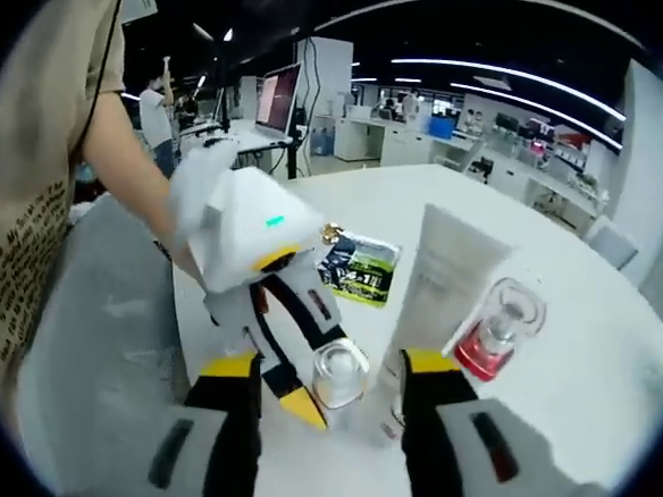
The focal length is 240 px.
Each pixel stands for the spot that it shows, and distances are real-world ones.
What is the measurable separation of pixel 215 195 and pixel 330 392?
0.408ft

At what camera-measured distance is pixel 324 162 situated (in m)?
3.683

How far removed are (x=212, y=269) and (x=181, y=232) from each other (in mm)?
26

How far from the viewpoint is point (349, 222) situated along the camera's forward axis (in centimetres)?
50.9

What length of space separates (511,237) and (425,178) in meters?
0.437

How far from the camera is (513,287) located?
10.8 centimetres

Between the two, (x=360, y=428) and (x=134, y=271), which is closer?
(x=360, y=428)

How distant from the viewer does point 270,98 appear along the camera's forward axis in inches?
28.08

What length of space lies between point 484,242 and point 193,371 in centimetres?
29.6

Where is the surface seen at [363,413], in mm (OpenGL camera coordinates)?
(32, -163, -193)

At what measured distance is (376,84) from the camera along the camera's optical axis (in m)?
4.815

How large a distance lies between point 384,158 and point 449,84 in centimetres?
339.1

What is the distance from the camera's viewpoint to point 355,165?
11.897 ft

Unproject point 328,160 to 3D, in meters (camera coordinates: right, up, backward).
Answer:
(-0.047, 1.485, -3.840)

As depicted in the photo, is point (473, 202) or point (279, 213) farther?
point (473, 202)

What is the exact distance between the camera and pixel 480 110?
12.363 feet

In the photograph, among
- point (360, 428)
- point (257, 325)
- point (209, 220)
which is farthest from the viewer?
point (360, 428)

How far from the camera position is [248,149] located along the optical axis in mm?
603

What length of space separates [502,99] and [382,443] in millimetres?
5834

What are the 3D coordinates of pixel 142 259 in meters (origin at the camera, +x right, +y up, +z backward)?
(-0.308, -0.018, -0.300)

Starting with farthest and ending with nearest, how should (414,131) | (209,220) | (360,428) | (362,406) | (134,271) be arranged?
(414,131) → (134,271) → (362,406) → (360,428) → (209,220)

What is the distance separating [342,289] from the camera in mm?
340

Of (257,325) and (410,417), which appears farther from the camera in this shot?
(257,325)
